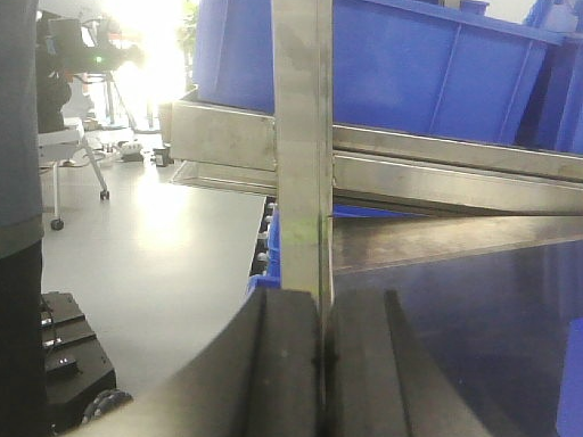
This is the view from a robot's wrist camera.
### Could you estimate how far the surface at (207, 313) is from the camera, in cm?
about 168.9 centimeters

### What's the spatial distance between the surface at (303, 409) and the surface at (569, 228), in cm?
about 58.4 centimeters

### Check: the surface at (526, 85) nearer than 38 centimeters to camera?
no

